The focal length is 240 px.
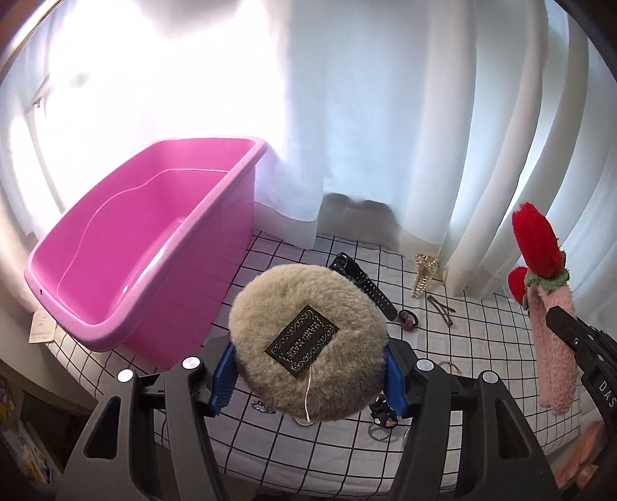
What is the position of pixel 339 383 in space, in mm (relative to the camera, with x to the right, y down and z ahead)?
(10, 43, 72)

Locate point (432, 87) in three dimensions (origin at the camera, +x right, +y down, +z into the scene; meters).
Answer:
(0.152, -0.209, 0.206)

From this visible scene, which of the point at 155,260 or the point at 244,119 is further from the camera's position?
the point at 244,119

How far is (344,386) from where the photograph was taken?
7.3cm

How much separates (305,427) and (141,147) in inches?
20.56

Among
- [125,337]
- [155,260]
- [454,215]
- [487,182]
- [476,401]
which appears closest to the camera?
[476,401]

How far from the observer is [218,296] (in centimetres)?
32.2

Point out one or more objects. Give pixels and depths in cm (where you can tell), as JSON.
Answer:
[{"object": "pink tub", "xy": [147, 247], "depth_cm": 38.4}, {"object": "dark hair tie", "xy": [409, 320]}, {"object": "checked cloth", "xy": [482, 347], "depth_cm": 31.1}, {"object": "black watch", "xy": [366, 285]}]

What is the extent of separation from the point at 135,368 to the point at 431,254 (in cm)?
51.5

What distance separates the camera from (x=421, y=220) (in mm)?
350

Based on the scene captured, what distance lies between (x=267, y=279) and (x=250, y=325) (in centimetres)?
1.8

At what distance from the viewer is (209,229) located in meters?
0.237

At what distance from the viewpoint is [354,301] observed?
8.4 centimetres

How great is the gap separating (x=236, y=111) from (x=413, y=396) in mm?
427

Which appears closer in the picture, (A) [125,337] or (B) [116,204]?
(A) [125,337]

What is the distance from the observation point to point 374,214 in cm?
42.2

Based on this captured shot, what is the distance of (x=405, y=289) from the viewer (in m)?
0.388

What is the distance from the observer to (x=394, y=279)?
0.402 meters
